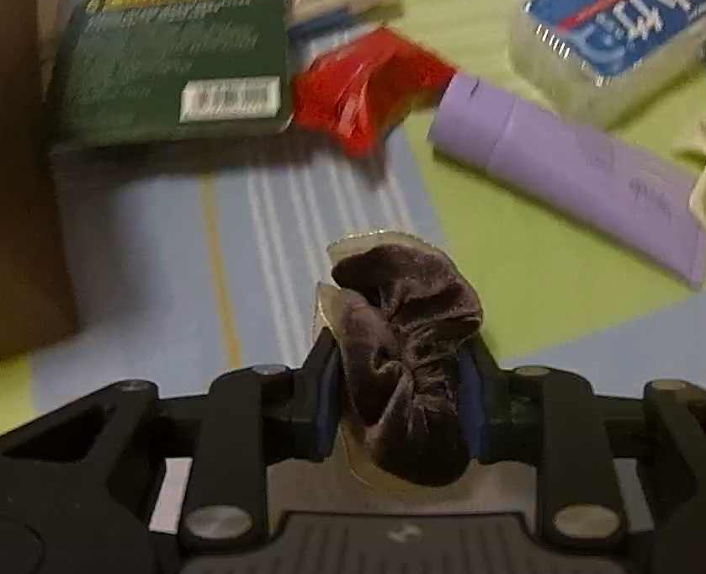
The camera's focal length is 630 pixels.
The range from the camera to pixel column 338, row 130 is 20 centimetres.
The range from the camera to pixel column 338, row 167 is 22 centimetres.
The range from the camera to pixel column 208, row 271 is 20 centimetres.
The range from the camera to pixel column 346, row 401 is 13 centimetres.
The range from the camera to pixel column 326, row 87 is 20 centimetres.
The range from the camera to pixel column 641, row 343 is 19 centimetres.
